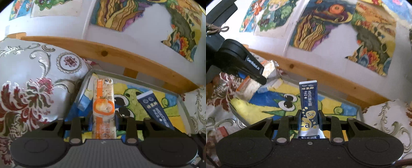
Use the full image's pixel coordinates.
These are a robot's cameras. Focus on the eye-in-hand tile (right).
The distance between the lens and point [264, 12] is 453 millimetres.
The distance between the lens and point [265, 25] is 470 millimetres.
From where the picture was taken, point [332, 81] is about 383 millimetres away.
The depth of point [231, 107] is 179 millimetres.
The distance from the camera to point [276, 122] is 85 millimetres.
